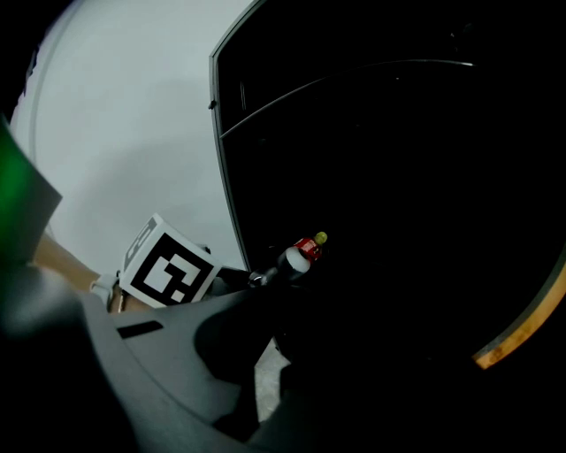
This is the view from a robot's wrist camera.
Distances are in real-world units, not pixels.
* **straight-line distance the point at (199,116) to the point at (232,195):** 48 cm
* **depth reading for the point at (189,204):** 45 cm
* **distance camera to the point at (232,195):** 20 cm
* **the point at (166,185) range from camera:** 38 cm
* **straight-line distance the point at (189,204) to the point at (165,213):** 10 cm
